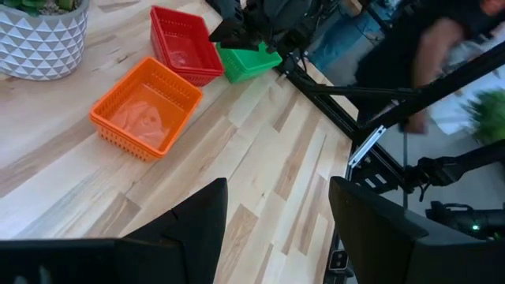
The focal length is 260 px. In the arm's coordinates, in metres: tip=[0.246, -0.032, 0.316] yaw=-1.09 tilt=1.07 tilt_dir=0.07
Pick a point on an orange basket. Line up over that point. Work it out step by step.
Orange basket: at (146, 106)
Going straight down, the gripper lands at: (117, 273)
Offset right in the picture ≈ -0.027 m (measured in the arm's xy plane; from this camera angle, the point appears right of the landing spot)
Offset up in the picture ≈ 0.267 m
Picture right, in the arm's axes = (cos(yaw), sin(yaw)) = (cos(-1.09), sin(-1.09)) = (0.462, -0.887)
Picture up, in the arm's axes = (-sin(yaw), cos(yaw)) = (0.887, 0.462)
Move = offset right × picture right + offset up × picture up = -0.027 × (0.462, -0.887) + 0.267 × (0.887, 0.462) = (0.224, 0.147) m
Goal = tip + move = (0.246, -0.032) + (0.224, 0.147) = (0.470, 0.115) m
Distance to move = √(0.224² + 0.147²) = 0.268 m
Lined up before the move (within 0.02 m)? 0.268 ≥ 0.02, so no
